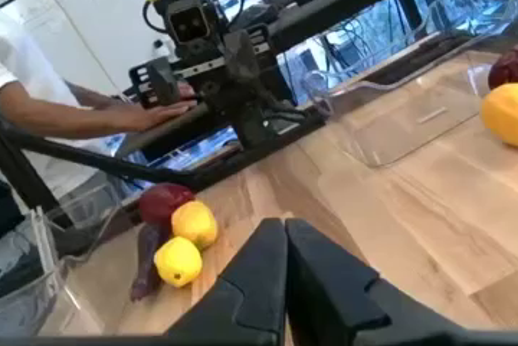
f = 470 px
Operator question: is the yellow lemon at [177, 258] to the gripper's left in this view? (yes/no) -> yes
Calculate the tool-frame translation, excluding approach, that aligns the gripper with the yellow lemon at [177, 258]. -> 8.7 cm to the left, 22.8 cm down
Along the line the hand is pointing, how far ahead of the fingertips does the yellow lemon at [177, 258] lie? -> 34.5 cm
